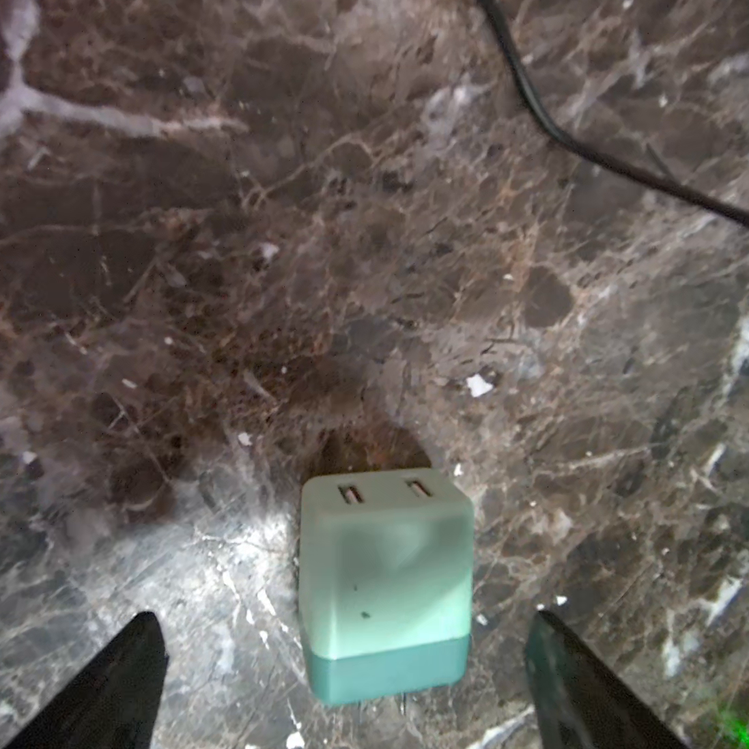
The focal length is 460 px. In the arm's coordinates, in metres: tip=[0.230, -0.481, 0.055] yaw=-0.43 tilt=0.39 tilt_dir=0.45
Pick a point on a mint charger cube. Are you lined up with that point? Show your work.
Mint charger cube: pixel (386, 573)
Spot straight below the gripper: (330, 601)
Error right in the image ≈ 0.013 m
Error up in the image ≈ 0.005 m
Image right, in the arm's axes = (cos(yaw), sin(yaw)) = (cos(-0.43), sin(-0.43)) = (0.909, -0.417)
Image up, in the arm's axes = (-sin(yaw), cos(yaw)) = (0.417, 0.909)
Move = error right · image right + error up · image up = 0.013 · (0.909, -0.417) + 0.005 · (0.417, 0.909) = (0.014, -0.001) m
Goal = tip + move = (0.230, -0.481) + (0.014, -0.001) = (0.244, -0.482) m
Distance to move = √(0.014² + (-0.001)²) = 0.014 m
Lined up (within 0.02 m)? 0.014 < 0.02, so yes
